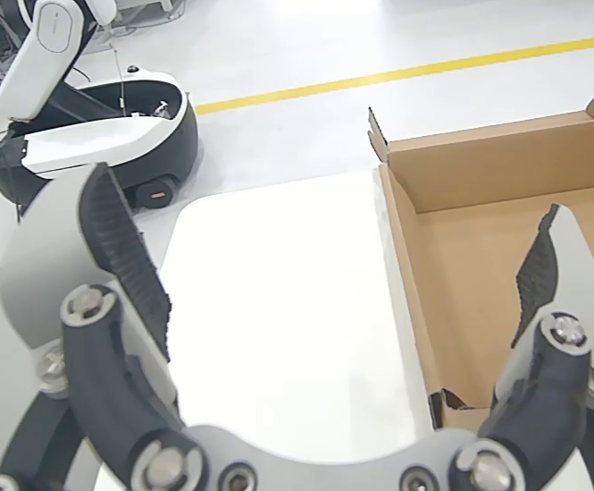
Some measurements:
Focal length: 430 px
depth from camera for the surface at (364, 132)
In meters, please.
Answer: about 1.725 meters
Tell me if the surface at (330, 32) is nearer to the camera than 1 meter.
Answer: no
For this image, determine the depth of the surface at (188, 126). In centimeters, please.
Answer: about 162.5 centimeters
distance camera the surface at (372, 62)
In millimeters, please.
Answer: about 2102 millimeters
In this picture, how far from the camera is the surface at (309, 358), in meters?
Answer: about 0.349 meters
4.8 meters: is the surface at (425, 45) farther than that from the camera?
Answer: no
